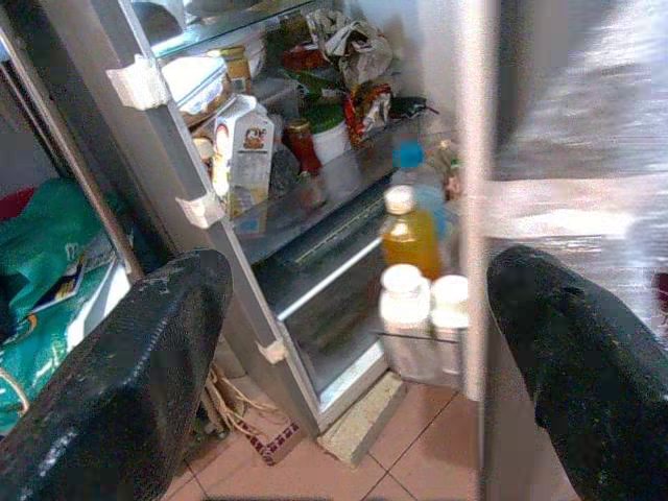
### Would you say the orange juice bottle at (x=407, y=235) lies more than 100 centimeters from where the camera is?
No

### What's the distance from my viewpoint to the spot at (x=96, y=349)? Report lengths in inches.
2.4

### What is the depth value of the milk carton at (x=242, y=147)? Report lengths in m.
0.643

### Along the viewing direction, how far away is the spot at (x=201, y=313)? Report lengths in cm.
8.2

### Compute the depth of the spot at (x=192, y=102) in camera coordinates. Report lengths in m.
0.598

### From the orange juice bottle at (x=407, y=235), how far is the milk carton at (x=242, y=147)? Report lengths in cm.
30.0

